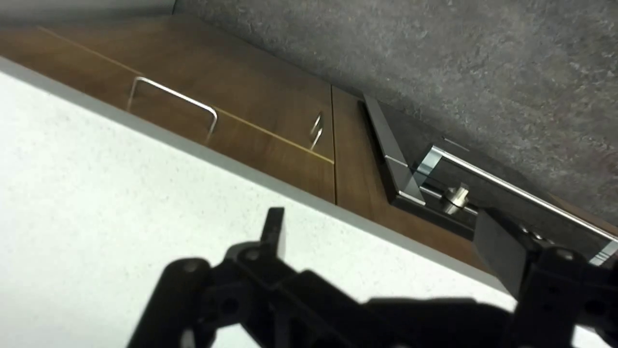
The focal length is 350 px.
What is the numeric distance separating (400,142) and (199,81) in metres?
0.402

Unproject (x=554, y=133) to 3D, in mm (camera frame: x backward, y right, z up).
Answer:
(-1217, 835, 143)

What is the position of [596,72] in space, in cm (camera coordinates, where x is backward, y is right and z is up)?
(-112.5, 90.6, 32.6)

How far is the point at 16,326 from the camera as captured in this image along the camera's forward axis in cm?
45.7

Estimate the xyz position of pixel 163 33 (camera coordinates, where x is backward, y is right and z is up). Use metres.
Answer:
(-0.749, -0.311, 0.301)

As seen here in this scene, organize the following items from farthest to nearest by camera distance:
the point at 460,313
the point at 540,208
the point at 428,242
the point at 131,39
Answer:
the point at 540,208
the point at 131,39
the point at 428,242
the point at 460,313

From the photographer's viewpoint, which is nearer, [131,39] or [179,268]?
[179,268]

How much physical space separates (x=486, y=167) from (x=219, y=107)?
1.790 feet

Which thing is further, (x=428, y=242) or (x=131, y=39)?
(x=131, y=39)

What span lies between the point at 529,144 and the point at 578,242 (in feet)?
2.015

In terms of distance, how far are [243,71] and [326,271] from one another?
1.735 ft

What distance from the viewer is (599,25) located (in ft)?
3.498

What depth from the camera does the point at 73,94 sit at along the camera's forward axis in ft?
1.091

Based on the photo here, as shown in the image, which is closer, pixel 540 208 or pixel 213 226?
pixel 213 226

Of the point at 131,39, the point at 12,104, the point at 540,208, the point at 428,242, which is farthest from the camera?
the point at 540,208

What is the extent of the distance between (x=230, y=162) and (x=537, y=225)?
2.118ft

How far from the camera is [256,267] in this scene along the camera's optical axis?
11.0 cm

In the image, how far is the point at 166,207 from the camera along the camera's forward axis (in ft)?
1.198

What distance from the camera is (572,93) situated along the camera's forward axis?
3.798 feet

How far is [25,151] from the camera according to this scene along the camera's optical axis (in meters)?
0.344

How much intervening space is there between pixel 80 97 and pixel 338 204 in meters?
0.289

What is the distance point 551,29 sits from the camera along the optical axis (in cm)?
108.0

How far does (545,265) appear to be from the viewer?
0.352 ft
